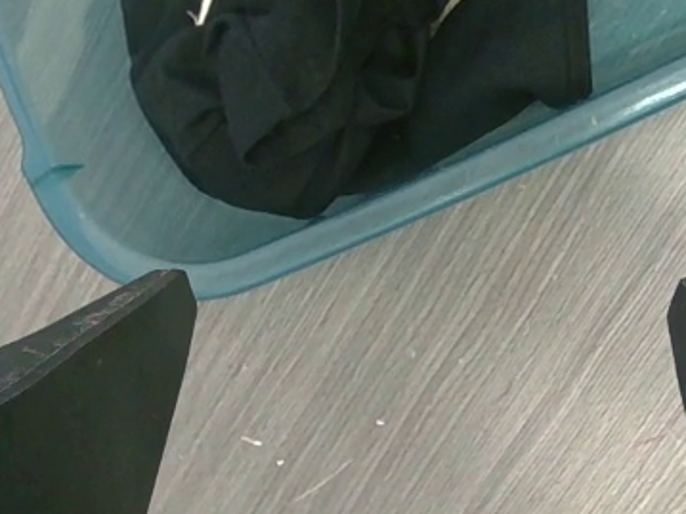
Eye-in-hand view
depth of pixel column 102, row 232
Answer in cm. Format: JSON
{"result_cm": 33.8}
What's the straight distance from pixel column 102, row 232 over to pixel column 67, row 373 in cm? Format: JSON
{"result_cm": 24.1}
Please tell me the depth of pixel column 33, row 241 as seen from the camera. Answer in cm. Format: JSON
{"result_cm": 45.5}
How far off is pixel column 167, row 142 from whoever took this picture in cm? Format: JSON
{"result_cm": 35.0}
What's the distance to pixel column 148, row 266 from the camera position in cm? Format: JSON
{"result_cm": 33.0}
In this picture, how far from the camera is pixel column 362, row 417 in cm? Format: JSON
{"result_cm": 39.7}
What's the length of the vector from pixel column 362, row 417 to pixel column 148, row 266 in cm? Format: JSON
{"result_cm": 13.0}
